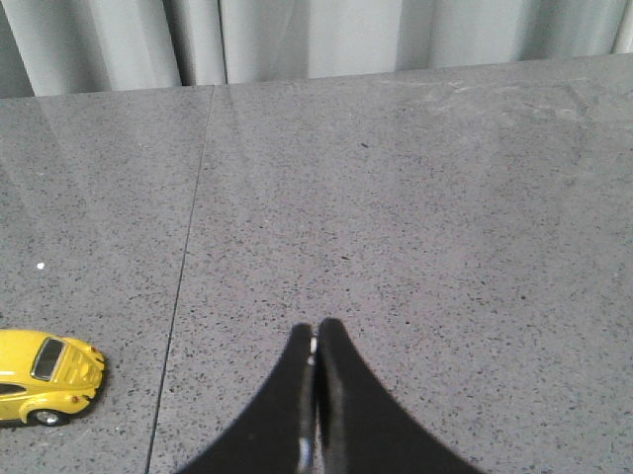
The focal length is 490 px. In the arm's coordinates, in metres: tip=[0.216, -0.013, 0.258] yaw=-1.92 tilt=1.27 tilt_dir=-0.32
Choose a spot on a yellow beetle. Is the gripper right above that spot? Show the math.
Yellow beetle: at (51, 374)
Going straight down, the gripper lands: below the image
Offset right in the image ≈ -0.156 m
Offset up in the image ≈ 0.086 m
Image right, in the arm's axes = (cos(yaw), sin(yaw)) = (cos(-1.92), sin(-1.92)) = (-0.342, -0.940)
Image up, in the arm's axes = (-sin(yaw), cos(yaw)) = (0.940, -0.342)
Move = offset right * image right + offset up * image up = -0.156 * (-0.342, -0.940) + 0.086 * (0.940, -0.342) = (0.134, 0.117) m
New position = tip + move = (0.216, -0.013) + (0.134, 0.117) = (0.350, 0.104) m
Distance to move = sqrt(0.134^2 + 0.117^2) = 0.178 m
Lined up (within 0.02 m)? 0.178 >= 0.02, so no
